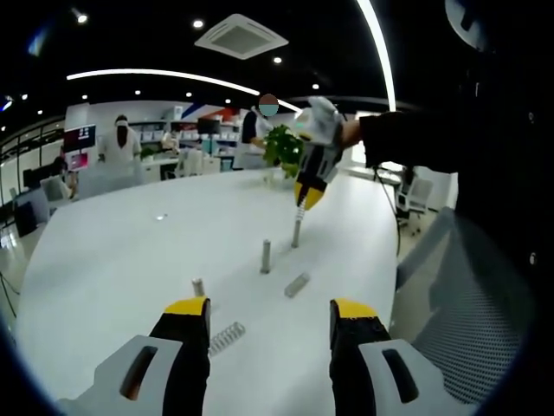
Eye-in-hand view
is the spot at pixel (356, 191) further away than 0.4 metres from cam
yes
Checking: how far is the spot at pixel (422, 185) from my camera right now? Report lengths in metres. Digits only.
2.104
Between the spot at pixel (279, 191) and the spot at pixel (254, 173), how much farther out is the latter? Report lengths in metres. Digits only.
0.517
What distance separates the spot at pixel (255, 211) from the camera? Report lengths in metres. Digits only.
0.582
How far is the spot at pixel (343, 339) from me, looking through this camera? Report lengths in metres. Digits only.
0.064
